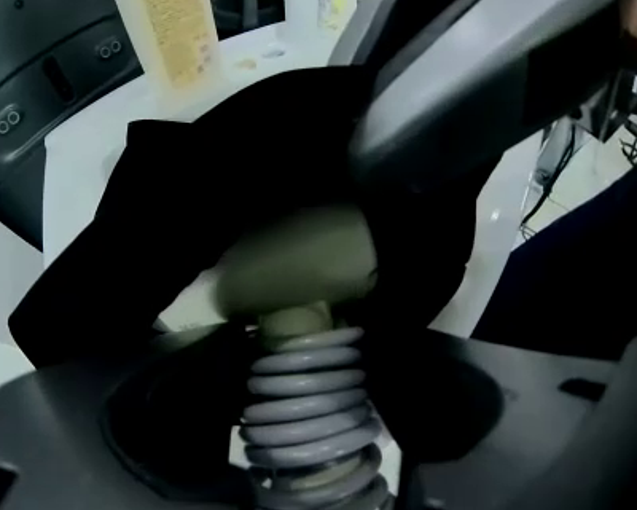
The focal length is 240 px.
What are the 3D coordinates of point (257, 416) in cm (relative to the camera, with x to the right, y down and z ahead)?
(-2.0, 5.6, 7.6)

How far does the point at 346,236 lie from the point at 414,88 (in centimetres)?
5.0

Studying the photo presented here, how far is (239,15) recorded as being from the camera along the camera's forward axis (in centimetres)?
53.5

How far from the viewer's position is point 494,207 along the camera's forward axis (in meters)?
0.158

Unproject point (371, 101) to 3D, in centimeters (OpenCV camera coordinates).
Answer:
(1.2, -3.2, 4.4)

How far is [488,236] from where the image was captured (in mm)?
150

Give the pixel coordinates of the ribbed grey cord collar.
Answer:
(306, 410)

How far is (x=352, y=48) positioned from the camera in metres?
0.055

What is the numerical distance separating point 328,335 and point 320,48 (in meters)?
0.450

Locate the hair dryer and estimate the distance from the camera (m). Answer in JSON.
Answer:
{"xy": [298, 258], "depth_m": 0.079}

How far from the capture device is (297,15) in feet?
0.902

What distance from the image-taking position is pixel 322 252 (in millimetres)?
79

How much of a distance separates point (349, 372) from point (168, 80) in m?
0.334

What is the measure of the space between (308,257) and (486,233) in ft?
0.462

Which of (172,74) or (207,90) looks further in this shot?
(207,90)

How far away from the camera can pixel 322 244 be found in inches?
3.08

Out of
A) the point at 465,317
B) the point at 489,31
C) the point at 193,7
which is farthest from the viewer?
the point at 193,7

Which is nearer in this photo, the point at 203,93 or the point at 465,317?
the point at 465,317

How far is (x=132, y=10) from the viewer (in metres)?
0.123
